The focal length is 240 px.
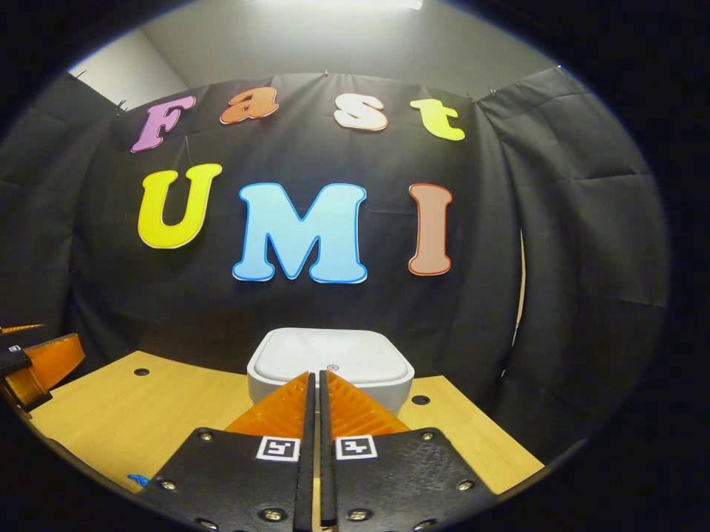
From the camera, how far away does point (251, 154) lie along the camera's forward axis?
589 millimetres

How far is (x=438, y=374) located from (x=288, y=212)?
2.515ft

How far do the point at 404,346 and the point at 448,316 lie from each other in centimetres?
17.8

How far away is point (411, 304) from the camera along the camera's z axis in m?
0.68

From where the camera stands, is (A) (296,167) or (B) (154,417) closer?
(B) (154,417)

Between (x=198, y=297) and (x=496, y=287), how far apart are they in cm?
92.3

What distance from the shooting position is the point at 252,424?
0.07 m

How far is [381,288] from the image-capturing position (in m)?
0.65

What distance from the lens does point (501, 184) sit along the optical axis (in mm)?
672

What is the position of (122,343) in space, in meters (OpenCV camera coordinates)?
(-0.817, 0.318, 0.482)

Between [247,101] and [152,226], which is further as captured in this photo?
[247,101]

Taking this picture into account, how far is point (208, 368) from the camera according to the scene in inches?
23.34

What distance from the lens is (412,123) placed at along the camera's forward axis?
26.73 inches

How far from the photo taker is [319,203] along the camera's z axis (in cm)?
59.5

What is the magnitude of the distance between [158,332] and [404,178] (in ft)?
3.17

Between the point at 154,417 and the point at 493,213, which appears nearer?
the point at 154,417

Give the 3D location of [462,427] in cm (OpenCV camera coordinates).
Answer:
(28.6, 43.1, 39.8)

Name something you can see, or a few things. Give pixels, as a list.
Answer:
- bin (330, 360)
